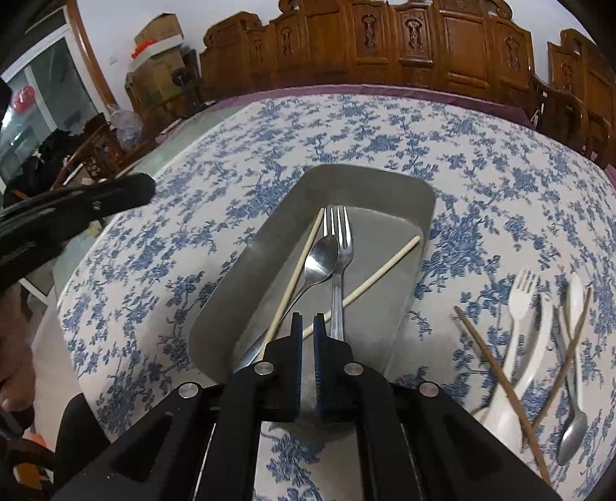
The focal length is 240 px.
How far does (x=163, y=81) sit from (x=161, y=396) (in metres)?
1.969

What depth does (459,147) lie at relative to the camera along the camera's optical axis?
304mm

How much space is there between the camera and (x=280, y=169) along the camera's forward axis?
34.0 cm

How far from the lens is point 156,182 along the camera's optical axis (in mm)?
454

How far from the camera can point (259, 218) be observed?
280 millimetres

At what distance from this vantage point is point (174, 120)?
135.7cm

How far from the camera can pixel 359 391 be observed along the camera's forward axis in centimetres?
6.5

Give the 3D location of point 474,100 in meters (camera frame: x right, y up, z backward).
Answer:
(0.719, 0.661, -0.707)

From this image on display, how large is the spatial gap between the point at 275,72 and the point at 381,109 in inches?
44.26

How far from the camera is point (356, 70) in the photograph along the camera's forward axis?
0.959 meters

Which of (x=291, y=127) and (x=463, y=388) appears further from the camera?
(x=291, y=127)

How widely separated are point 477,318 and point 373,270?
10.0 centimetres

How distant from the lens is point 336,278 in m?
0.205

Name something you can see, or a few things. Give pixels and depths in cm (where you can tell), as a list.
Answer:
- metal spoon (571, 437)
- white plastic fork (520, 294)
- grey metal tray (411, 193): 20.1 cm
- metal fork (344, 248): 21.8 cm

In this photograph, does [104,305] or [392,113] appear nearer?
[104,305]

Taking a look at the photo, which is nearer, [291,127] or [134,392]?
[134,392]

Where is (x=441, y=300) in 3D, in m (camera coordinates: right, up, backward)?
(0.109, -0.039, -0.172)
